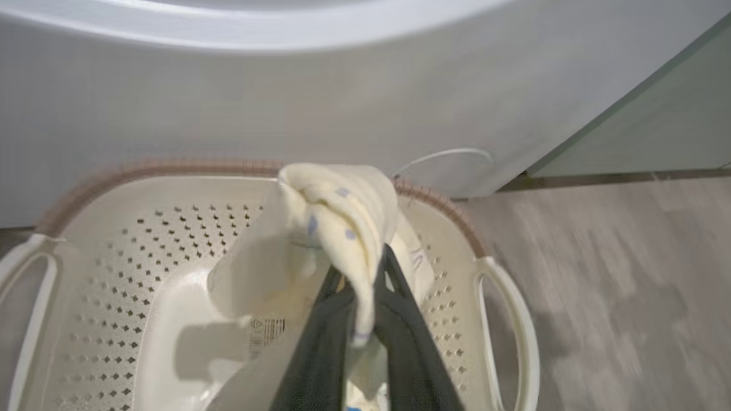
Q1. Along the viewing direction, how far away is the surface at (9, 128)? Round it.
A1. 7 inches

Q2. Depth of the basket at (165, 171) from the viewer? Round it.
A2. 9 inches

Q3. When you look at this photo, can you tell me which of the two, the surface at (650, 365) or the surface at (690, 103), is positioned farther away from the camera that took it?
A3. The surface at (650, 365)

Q4. Which one is closer to the lens, the surface at (675, 105) or the surface at (549, 41), in this image?
A4. The surface at (549, 41)

Q5. Depth reading at the surface at (611, 295)? Round it.
A5. 17 inches

Q6. Measure the basket at (165, 171) to the surface at (157, 236), straight line. Round it.
A6. 3 inches

Q7. For the log: distance between the surface at (611, 295) and the surface at (549, 41)? Round it.
A7. 16 inches

Q8. From where this photo was taken, how far away is the surface at (157, 236)? Round it.
A8. 11 inches

